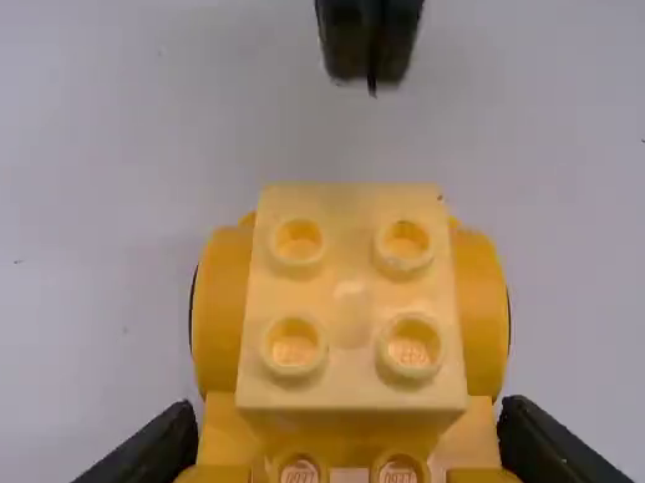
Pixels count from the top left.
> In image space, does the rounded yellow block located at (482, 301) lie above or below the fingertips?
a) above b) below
a) above
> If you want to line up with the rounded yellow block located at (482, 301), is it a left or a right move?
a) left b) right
b) right
